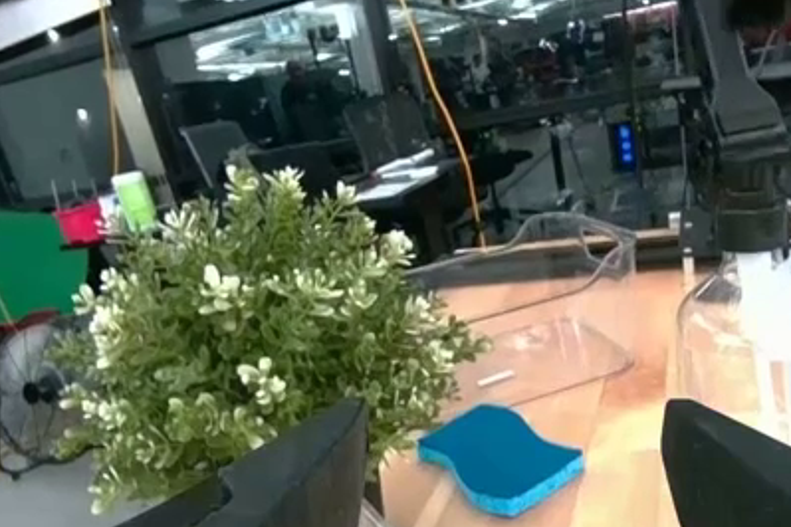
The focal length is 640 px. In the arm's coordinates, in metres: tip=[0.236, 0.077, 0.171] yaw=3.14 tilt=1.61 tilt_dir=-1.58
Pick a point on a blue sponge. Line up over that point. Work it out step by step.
Blue sponge: at (506, 464)
Spot straight below the gripper: below the picture
Offset right in the picture ≈ -0.012 m
Offset up in the picture ≈ 0.266 m
Picture right, in the arm's axes = (cos(yaw), sin(yaw)) = (cos(3.14), sin(3.14)) = (-1.000, 0.002)
Picture up, in the arm's axes = (-sin(yaw), cos(yaw)) = (-0.002, -1.000)
Move = offset right × picture right + offset up × picture up = -0.012 × (-1.000, 0.002) + 0.266 × (-0.002, -1.000) = (0.011, -0.266) m
Target = tip + move = (0.236, 0.077) + (0.011, -0.266) = (0.247, -0.189) m
Distance to move = √(0.011² + (-0.266)²) = 0.266 m
Lined up already (within 0.02 m)? 0.266 ≥ 0.02, so no
